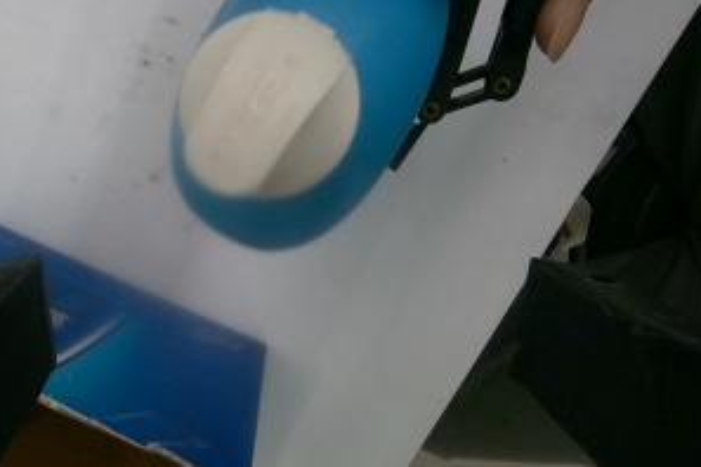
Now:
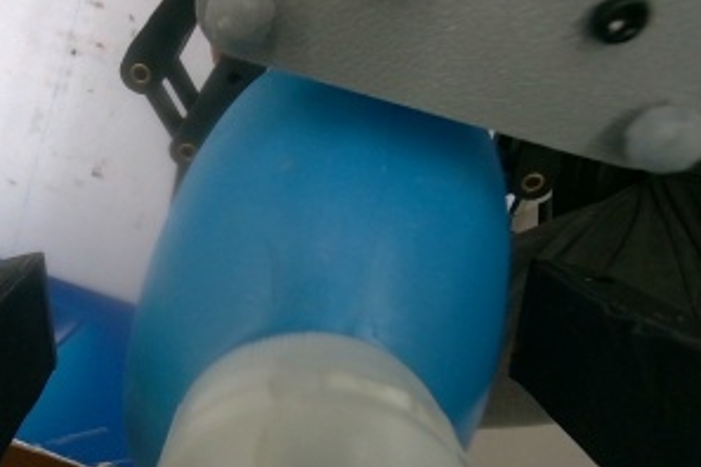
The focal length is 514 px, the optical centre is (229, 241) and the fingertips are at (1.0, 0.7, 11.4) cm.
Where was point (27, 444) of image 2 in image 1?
[86, 418]
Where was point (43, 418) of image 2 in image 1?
[98, 397]
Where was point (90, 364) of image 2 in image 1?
[132, 358]
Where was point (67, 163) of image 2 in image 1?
[127, 166]
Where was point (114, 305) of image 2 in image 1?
[159, 305]
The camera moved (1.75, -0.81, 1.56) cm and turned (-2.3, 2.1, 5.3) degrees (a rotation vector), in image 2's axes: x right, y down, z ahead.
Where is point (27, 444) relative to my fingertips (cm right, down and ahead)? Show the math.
In image 1: (86, 418)
Lens distortion: small
Without the rotation = (86, 418) rotated by (2.3, -2.1, -5.3) degrees = (84, 410)
Parallax in x = 84 - 27 = 57 px
Pixels from centre = 84 - 229 = -145 px
Depth = (focal length * move right - pixels from centre * move ahead) / parallax = (514 * 1.75 - (-145) * 1.56) / 57 = (899.5 - (-226.2)) / 57 = 1125.7 / 57 = 19.7 cm
Right of the camera = (x - centre x) * depth / focal length = (27 - 229) * 19.7 / 514 = -7.7 cm
Down from the camera = (y - centre y) * depth / focal length = (444 - 241) * 19.7 / 514 = 7.8 cm
Offset = (right, down, depth) - fingertips = (-7.7, 7.8, 19.7) - (1.0, 0.7, 11.4) = (-8.7, 7.1, 8.3) cm
Between the fingers? no
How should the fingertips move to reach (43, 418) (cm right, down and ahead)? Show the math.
In image 1: (98, 397)
Lens distortion: small
Without the rotation = (98, 397) rotated by (2.3, -2.1, -5.3) degrees = (93, 388)
Parallax in x = 93 - 43 = 50 px
Pixels from centre = 93 - 229 = -136 px
Depth = (focal length * move right - pixels from centre * move ahead) / parallax = (514 * 1.75 - (-136) * 1.56) / 50 = (899.5 - (-212.16)) / 50 = 1111.66 / 50 = 22.2 cm
Right of the camera = (x - centre x) * depth / focal length = (43 - 229) * 22.2 / 514 = -8.0 cm
Down from the camera = (y - centre y) * depth / focal length = (418 - 241) * 22.2 / 514 = 7.6 cm
Offset = (right, down, depth) - fingertips = (-8.0, 7.6, 22.2) - (1.0, 0.7, 11.4) = (-9.0, 6.9, 10.8) cm
Between the fingers? no
